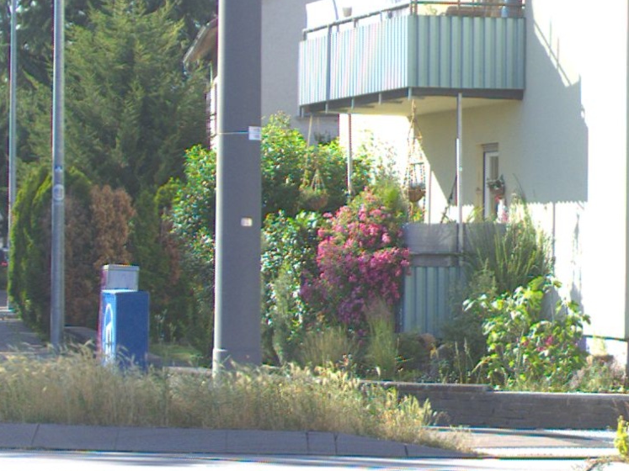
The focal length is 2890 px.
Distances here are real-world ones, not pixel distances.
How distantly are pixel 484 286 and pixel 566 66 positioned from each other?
13.4 feet

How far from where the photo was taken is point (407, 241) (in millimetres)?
32777

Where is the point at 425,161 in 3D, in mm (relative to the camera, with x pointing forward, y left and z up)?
(37857, -1455, 965)

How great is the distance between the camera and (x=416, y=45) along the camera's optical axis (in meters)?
33.3

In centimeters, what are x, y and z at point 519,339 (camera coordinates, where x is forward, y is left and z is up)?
(2918, -207, -104)

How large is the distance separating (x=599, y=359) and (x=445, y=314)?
5785 millimetres

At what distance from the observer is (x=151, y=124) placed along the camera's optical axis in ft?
235

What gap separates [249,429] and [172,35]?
170 feet

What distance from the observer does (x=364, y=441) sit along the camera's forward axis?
2059cm

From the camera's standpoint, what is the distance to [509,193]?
34.7 meters

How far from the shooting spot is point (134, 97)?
233ft

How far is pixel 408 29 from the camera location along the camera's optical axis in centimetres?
3373

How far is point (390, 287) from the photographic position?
32598mm

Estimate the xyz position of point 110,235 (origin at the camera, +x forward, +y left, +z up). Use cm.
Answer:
(4184, 295, 0)

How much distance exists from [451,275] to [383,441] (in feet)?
39.5

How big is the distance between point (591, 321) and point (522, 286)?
2.99 metres

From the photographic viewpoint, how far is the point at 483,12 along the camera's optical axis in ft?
107
